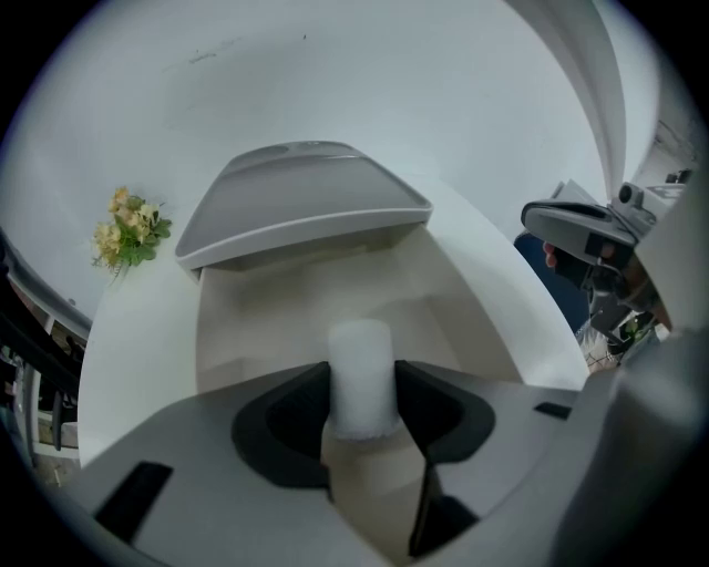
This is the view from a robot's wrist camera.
Can you see the upright white cylinder? (yes/no)
Yes
Say the depth of the surface at (399, 172). Answer in cm. A rough figure will do. Leave out the unit.
38
how far away is the surface at (369, 422) from the camera in this shot
Answer in cm. A rough figure will do. Leave out the unit.
8
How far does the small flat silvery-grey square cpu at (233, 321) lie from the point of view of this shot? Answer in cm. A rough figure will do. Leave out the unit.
Can't see any small flat silvery-grey square cpu
